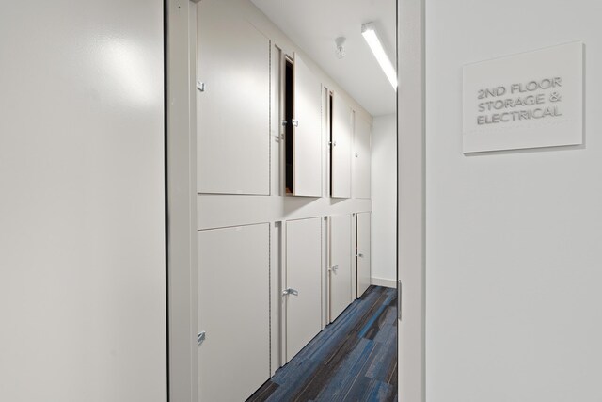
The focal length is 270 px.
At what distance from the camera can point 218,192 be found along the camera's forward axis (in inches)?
53.6

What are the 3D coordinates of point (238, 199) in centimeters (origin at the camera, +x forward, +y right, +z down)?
(151, -35, -1)

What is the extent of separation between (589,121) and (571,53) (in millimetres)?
122

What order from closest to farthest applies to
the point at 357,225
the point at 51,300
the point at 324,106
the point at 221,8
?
the point at 51,300 < the point at 221,8 < the point at 324,106 < the point at 357,225

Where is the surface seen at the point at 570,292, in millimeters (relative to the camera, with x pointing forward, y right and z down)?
(471, 464, 157)

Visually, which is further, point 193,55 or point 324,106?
point 324,106

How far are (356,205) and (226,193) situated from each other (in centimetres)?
224

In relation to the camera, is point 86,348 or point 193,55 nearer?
point 86,348

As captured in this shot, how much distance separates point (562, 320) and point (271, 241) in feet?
4.80

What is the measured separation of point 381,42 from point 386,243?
268 centimetres

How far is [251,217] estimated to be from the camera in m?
1.61

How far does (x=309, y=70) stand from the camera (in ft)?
7.27

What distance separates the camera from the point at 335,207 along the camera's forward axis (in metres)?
2.77

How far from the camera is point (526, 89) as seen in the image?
50 centimetres

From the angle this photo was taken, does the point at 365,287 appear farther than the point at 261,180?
Yes

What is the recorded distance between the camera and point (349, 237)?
3.09 meters

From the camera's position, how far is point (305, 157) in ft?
6.61

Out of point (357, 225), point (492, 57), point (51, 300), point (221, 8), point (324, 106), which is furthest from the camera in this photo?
point (357, 225)

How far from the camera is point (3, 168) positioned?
560mm

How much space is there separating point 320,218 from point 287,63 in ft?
4.18

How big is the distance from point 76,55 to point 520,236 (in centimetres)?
107

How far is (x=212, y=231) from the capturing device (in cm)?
133

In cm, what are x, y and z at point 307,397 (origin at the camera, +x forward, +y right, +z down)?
(166, 4, 119)
